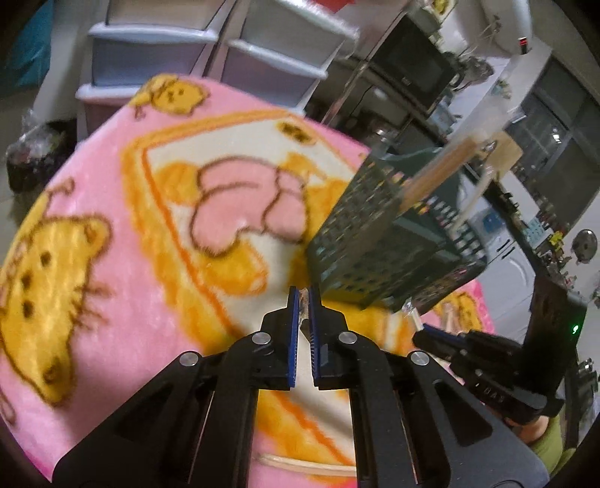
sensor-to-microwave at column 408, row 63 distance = 591 millimetres.
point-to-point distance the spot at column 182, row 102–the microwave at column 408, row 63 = 772 millimetres.
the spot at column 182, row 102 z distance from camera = 325 millimetres.
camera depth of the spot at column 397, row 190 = 137 millimetres.
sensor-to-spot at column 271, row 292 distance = 192 millimetres.
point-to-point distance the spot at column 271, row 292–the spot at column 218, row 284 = 45 millimetres.
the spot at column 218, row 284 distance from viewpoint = 172 millimetres.
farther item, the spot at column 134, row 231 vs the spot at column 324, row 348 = The spot at column 134, row 231.
